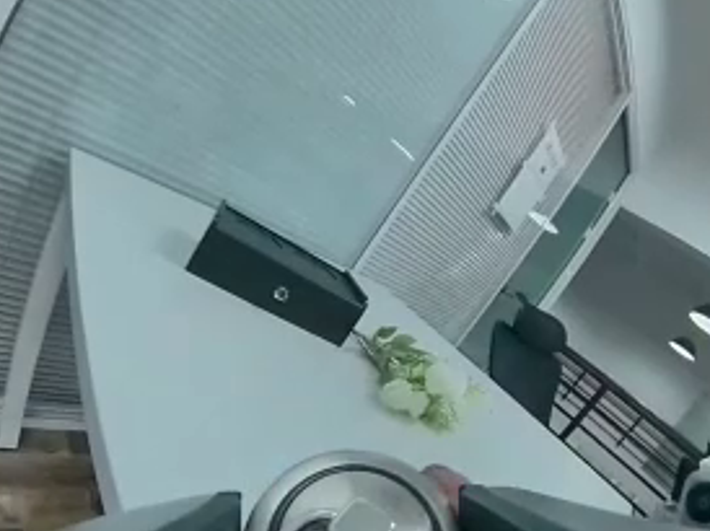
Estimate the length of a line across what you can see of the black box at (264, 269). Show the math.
Physical size ≈ 23.9 cm
Edge pixels: (203, 235), (356, 322)
Apparent size = √((356 − 203)² + (322 − 235)²) = 176 px
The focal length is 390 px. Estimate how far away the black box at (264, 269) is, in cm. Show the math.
Depth = focal length × physical size / apparent size = 390 × 23.9 / 176 = 53.0 cm
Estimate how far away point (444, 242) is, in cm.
151.8
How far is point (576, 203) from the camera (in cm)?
226.1
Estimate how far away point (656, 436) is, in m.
2.293
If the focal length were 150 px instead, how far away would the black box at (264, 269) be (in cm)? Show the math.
Depth = focal length × physical size / apparent size = 150 × 23.9 / 176 = 20.4 cm
